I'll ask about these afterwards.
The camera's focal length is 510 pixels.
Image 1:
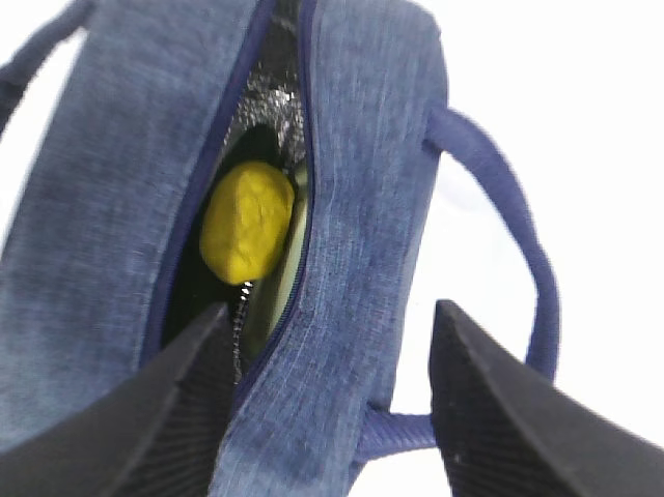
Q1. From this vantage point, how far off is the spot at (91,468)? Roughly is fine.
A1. 0.06 m

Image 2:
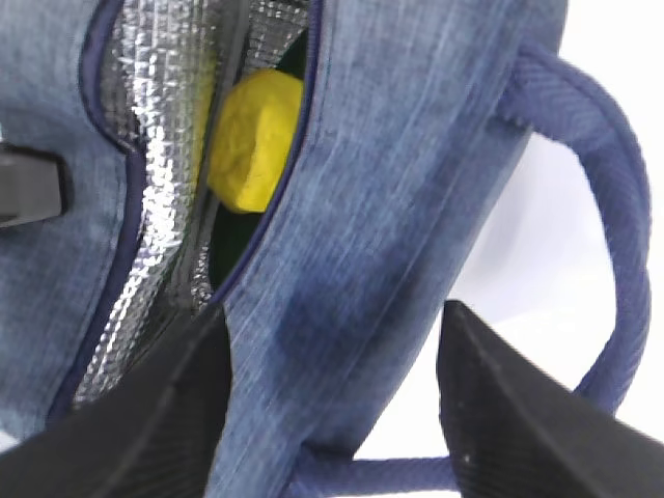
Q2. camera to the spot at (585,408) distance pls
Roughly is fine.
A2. 0.08 m

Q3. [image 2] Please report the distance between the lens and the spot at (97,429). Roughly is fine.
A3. 0.07 m

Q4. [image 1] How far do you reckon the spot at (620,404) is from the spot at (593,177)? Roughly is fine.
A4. 0.16 m

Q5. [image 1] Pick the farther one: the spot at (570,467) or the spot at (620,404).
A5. The spot at (620,404)

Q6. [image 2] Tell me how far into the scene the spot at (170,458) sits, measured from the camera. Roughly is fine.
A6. 0.08 m

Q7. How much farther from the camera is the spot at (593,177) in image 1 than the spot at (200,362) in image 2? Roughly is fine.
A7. 0.27 m

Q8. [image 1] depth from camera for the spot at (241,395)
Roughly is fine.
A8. 0.16 m

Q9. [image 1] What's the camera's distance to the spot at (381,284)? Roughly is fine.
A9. 0.17 m

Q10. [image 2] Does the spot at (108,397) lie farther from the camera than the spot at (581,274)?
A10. No

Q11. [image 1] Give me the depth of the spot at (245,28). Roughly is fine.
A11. 0.16 m

